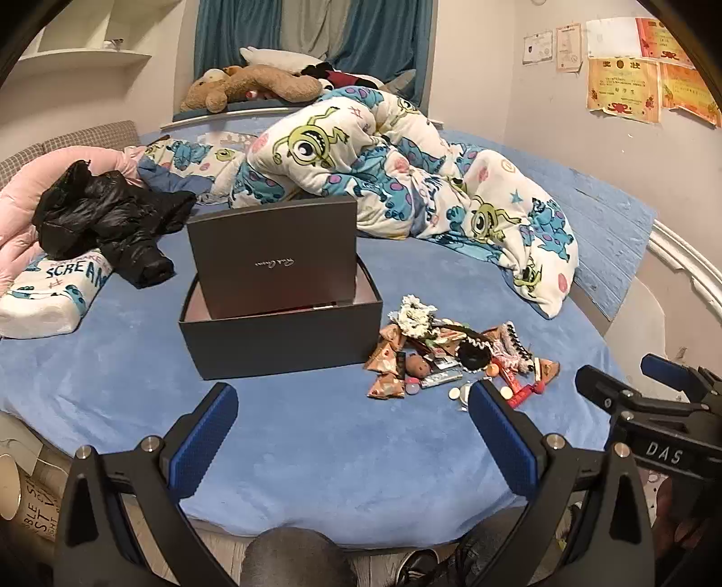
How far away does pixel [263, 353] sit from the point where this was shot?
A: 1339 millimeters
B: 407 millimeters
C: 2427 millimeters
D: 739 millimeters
B

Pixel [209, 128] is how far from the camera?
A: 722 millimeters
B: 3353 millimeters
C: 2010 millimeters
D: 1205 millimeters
D

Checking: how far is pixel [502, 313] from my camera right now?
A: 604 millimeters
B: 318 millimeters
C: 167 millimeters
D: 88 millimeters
A

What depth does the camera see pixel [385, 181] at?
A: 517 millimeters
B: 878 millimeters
B

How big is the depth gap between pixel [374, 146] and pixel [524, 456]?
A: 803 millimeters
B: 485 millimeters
A

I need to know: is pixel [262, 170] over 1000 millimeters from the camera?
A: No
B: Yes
A

